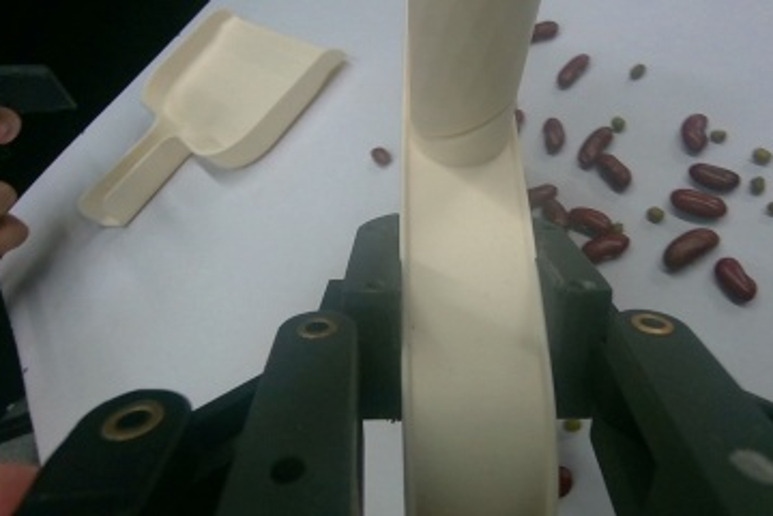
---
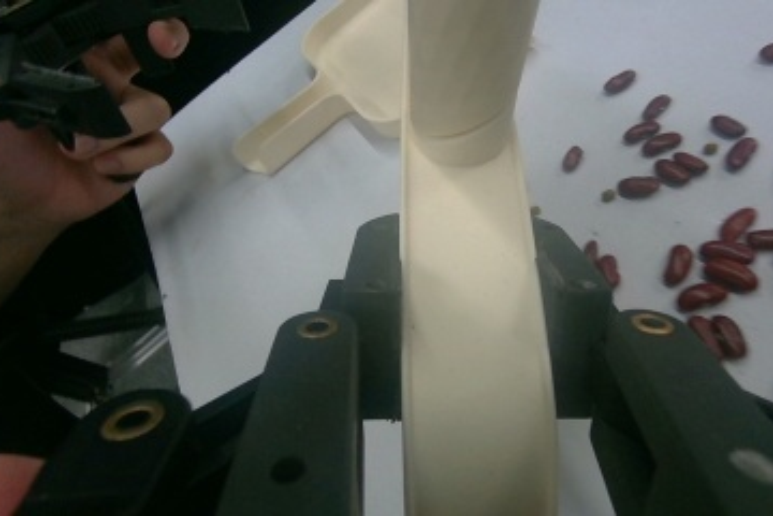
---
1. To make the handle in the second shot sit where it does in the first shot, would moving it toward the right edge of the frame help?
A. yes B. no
B. no
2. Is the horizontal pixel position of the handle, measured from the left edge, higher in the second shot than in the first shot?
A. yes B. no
A. yes
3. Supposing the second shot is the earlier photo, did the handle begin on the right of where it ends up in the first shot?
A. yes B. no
A. yes
